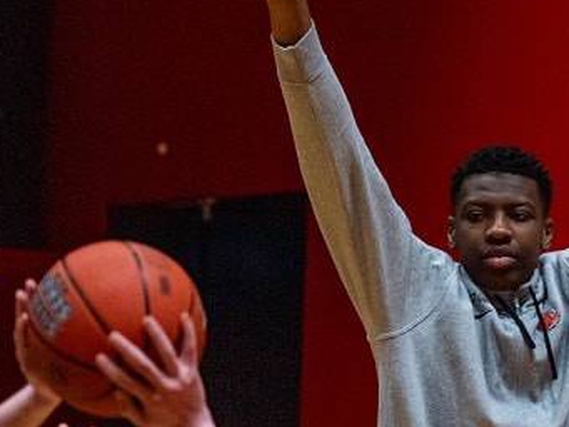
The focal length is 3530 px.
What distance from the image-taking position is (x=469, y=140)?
47.1ft

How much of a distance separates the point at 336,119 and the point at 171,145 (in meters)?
11.6

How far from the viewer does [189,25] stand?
57.8ft

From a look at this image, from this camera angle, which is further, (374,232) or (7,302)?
(7,302)

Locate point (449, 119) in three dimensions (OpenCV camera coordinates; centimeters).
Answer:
(68, -39, 1458)

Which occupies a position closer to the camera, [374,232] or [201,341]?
[201,341]

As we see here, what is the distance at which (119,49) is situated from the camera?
60.8 ft

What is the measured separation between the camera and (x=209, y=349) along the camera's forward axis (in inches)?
695

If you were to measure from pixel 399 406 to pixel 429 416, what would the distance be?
67 mm

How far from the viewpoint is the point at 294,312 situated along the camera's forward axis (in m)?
16.7

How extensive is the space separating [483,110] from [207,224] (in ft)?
12.2

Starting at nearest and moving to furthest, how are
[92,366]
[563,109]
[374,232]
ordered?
[92,366] → [374,232] → [563,109]

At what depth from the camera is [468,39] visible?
47.3 feet

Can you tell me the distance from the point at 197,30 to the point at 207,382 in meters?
1.74

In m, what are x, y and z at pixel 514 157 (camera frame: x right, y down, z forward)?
(0.44, -0.11, 6.81)

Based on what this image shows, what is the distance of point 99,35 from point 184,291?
14.0 metres

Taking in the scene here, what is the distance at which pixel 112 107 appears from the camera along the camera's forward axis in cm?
1856

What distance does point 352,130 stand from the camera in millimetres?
6276

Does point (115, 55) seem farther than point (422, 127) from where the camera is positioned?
Yes

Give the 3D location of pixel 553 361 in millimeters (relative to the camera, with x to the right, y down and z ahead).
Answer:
(495, 272, 6491)

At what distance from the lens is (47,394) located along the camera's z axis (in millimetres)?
5103

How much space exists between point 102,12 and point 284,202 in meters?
2.50

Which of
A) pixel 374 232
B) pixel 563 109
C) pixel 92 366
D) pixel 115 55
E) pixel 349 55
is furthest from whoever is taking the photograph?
pixel 115 55
